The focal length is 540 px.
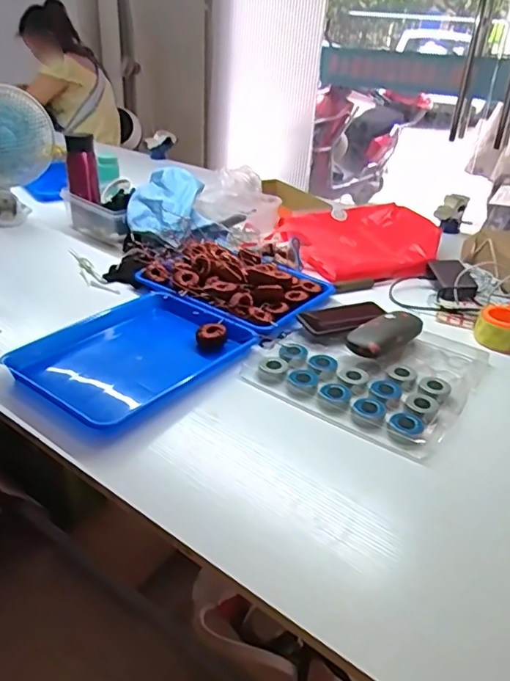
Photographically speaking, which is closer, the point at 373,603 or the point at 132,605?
the point at 373,603

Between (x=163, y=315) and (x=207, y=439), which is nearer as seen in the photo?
(x=207, y=439)

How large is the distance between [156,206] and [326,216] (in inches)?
16.11

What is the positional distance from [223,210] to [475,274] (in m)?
0.613

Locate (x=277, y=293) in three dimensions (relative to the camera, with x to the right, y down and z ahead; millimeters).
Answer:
(40, -84, 979)

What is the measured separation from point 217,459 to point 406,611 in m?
0.270

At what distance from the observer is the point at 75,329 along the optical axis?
0.864 metres

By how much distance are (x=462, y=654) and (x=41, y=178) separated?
1.352m

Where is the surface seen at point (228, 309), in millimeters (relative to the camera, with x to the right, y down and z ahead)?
(-44, -53, 915)

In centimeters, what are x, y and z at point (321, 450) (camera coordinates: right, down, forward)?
(8.4, 13.8, 68.5)

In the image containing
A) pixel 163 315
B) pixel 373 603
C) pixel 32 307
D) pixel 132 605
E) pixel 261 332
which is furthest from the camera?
pixel 32 307

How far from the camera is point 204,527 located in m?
0.596

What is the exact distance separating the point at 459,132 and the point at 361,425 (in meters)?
2.150

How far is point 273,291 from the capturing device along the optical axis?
0.977 m

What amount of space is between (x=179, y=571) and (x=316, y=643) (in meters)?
0.777

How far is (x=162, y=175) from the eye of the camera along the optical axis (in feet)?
3.991

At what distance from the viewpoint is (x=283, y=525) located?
1.924ft

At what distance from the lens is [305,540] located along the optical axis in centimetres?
56.9

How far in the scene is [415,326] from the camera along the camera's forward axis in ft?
2.887

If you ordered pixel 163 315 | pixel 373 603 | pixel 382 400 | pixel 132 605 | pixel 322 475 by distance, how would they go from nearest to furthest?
pixel 373 603, pixel 322 475, pixel 382 400, pixel 163 315, pixel 132 605

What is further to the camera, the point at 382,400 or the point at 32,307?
the point at 32,307

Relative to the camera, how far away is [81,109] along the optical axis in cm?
248.5

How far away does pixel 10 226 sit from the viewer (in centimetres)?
133.2
